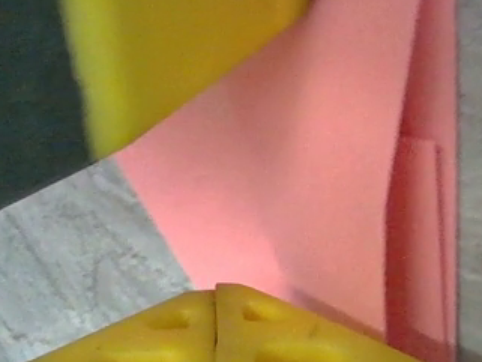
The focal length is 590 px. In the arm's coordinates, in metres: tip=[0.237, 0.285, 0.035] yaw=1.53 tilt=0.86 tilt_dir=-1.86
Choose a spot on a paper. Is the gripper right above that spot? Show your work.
Paper: at (328, 80)
Spot straight below the gripper: (295, 271)
Gap right in the picture ≈ 0.007 m
Gap up in the picture ≈ 0.036 m
Picture right, in the arm's axes = (cos(yaw), sin(yaw)) = (cos(1.53), sin(1.53)) = (0.041, 0.999)
Picture up, in the arm's axes = (-sin(yaw), cos(yaw)) = (-0.999, 0.041)
Move = gap right · picture right + gap up · picture up = 0.007 · (0.041, 0.999) + 0.036 · (-0.999, 0.041) = (-0.036, 0.008) m
Goal = tip + move = (0.237, 0.285) + (-0.036, 0.008) = (0.201, 0.293) m
Distance to move = √((-0.036)² + 0.008²) = 0.037 m
Lined up (within 0.02 m)? 0.037 ≥ 0.02, so no
